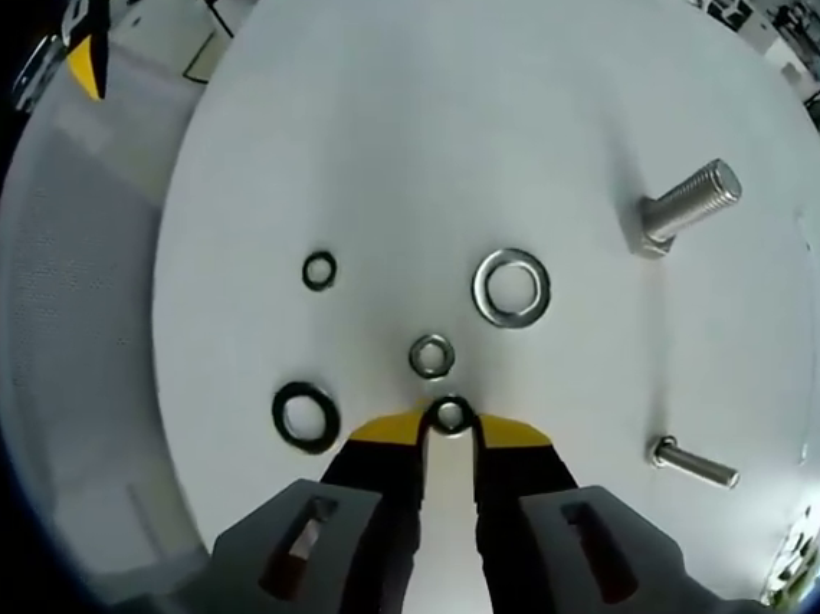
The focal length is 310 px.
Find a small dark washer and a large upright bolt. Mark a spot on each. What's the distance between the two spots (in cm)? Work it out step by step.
Small dark washer: pixel (317, 271), depth ~ 13.3 cm
Large upright bolt: pixel (682, 207), depth ~ 9.5 cm
Offset in the image plane ~ 16.0 cm
Depth offset = 13.3 - 9.5 = 3.8 cm
Distance = sqrt(offset in the image plane**2 + depth offset**2) = sqrt(16.0**2 + 3.8**2) = 16.4 cm
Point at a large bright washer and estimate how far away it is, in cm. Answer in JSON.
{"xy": [514, 288], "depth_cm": 12.9}
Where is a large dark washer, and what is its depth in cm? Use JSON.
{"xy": [307, 417], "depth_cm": 12.0}
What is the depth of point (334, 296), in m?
0.130
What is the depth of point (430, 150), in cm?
14.3
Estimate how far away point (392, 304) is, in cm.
12.9
